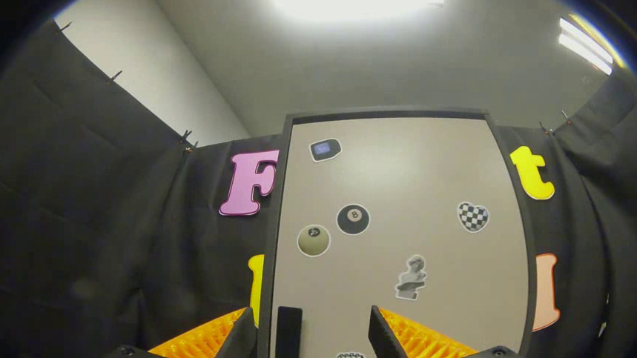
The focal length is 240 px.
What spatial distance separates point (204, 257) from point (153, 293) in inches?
10.42

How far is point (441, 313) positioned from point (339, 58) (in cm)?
191.8

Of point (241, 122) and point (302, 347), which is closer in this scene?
point (302, 347)

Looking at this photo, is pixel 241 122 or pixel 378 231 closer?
pixel 378 231

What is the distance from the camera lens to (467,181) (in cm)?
30.0

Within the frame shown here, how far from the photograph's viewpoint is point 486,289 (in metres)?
0.215

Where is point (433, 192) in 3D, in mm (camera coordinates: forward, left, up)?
(304, -155, -16)

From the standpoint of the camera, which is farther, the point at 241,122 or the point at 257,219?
the point at 241,122

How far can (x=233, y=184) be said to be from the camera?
89.8 centimetres

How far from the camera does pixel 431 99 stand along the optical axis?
1831 millimetres

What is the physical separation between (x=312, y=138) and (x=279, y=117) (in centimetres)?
216.8

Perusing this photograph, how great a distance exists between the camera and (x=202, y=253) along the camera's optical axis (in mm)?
738

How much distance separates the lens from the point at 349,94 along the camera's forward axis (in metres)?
2.010

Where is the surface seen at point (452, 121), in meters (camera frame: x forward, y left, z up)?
(0.363, -0.226, 0.122)

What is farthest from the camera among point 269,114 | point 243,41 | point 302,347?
point 269,114

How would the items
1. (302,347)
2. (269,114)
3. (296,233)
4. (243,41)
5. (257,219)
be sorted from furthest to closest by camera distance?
(269,114)
(243,41)
(257,219)
(296,233)
(302,347)

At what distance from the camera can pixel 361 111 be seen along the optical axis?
416 millimetres

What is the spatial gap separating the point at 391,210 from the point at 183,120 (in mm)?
1784

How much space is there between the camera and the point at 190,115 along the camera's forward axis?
5.476 feet

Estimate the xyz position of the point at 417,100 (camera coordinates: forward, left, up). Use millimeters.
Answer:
(1889, -840, 807)

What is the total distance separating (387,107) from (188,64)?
1.909m

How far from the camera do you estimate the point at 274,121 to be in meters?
2.494

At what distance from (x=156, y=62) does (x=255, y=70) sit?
2.829ft
